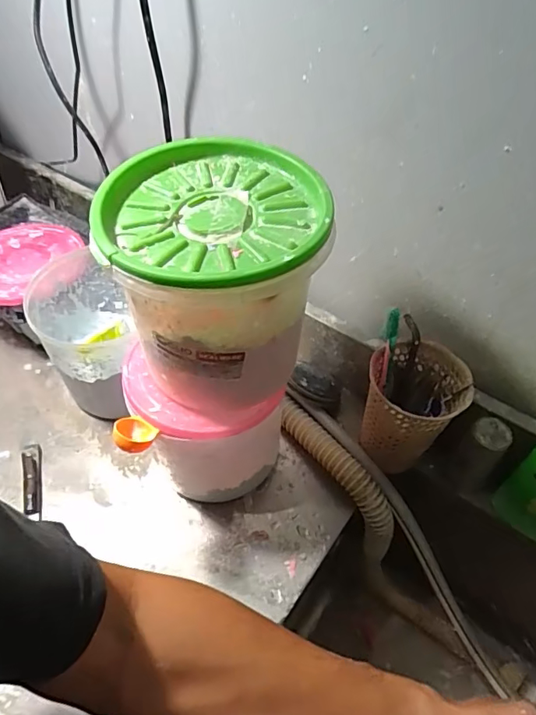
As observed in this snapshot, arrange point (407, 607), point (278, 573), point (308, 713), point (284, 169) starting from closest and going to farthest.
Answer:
point (308, 713) < point (284, 169) < point (278, 573) < point (407, 607)

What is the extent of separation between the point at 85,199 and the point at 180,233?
473 millimetres

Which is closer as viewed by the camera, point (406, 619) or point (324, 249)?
point (324, 249)

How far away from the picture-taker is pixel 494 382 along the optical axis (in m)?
0.549

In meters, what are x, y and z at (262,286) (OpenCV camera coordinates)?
(-0.004, -0.046, 0.323)

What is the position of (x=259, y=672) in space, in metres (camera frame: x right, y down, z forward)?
(-0.006, 0.205, 0.327)

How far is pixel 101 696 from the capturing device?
12.06 inches

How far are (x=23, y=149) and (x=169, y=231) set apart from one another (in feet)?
2.048

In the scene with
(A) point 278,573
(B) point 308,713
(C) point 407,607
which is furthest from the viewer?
(C) point 407,607

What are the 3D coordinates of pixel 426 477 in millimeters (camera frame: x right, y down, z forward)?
(189, 144, 600)

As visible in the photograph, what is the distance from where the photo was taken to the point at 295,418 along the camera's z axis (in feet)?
1.986

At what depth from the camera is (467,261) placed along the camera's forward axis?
47.7cm

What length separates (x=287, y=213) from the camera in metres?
0.375

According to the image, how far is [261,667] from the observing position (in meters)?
0.329

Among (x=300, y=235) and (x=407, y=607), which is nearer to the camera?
(x=300, y=235)

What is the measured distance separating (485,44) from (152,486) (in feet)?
1.731

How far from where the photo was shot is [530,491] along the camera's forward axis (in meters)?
0.513

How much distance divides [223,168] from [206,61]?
17.0cm

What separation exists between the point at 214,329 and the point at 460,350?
0.308 m

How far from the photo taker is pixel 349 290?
1.911ft

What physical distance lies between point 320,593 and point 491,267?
58.2 cm

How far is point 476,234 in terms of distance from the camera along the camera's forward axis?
45.7 centimetres

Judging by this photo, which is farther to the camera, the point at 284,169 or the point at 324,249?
the point at 284,169
